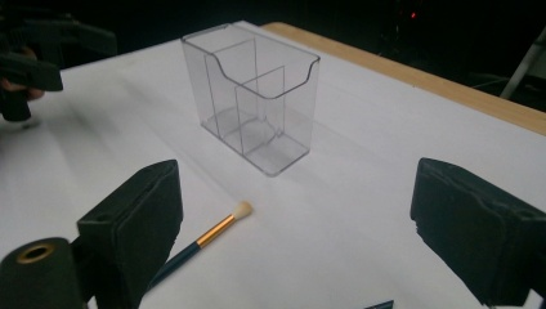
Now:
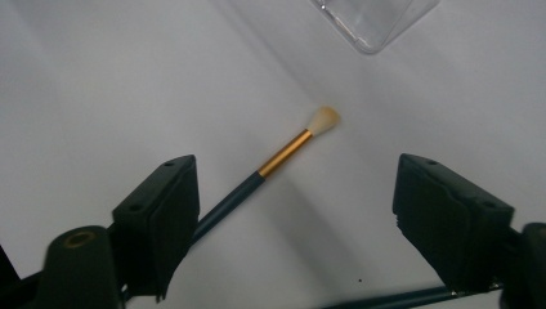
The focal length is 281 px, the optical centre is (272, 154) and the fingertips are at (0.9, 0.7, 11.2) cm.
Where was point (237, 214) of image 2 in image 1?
[176, 275]
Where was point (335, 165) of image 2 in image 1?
[252, 236]
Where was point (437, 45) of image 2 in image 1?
[312, 171]
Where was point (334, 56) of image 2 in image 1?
[250, 178]
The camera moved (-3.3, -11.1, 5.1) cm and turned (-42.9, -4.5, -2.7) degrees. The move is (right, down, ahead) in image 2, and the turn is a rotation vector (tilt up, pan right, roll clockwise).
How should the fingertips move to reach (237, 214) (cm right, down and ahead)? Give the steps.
Same point in image 1: (176, 275)
Lens distortion: small
With the camera's turn undone = (176, 275) rotated by (42.9, 4.5, 2.7) degrees = (202, 50)
Shift in y = 50 - 214 = -164 px
Pixels from centre = 50 - 154 = -104 px
Depth = (focal length * move down - pixels from centre * move ahead) / shift = (281 * (-11.1) - (-104) * 5.1) / (-164) = (-3119.1 - (-530.4)) / (-164) = -2588.7 / (-164) = 15.8 cm
Right of the camera = (x - centre x) * depth / focal length = (237 - 272) * 15.8 / 281 = -2.0 cm
Down from the camera = (y - centre y) * depth / focal length = (214 - 154) * 15.8 / 281 = 3.4 cm
From the fingertips = (right, down, depth) - fingertips = (-2.0, 3.4, 15.8) - (0.9, 0.7, 11.2) = (-2.9, 2.7, 4.6) cm
Between the fingers? no
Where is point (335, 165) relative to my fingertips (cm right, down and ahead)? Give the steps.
Same point in image 1: (252, 236)
Lens distortion: small
With the camera's turn undone = (252, 236) rotated by (42.9, 4.5, 2.7) degrees = (276, 13)
Shift in y = 13 - 165 = -152 px
Pixels from centre = 13 - 154 = -141 px
Depth = (focal length * move down - pixels from centre * move ahead) / shift = (281 * (-11.1) - (-141) * 5.1) / (-152) = (-3119.1 - (-719.1)) / (-152) = -2400 / (-152) = 15.8 cm
Right of the camera = (x - centre x) * depth / focal length = (335 - 272) * 15.8 / 281 = 3.5 cm
Down from the camera = (y - centre y) * depth / focal length = (165 - 154) * 15.8 / 281 = 0.6 cm
From the fingertips = (right, down, depth) - fingertips = (3.5, 0.6, 15.8) - (0.9, 0.7, 11.2) = (2.6, -0.1, 4.6) cm
Between the fingers? no
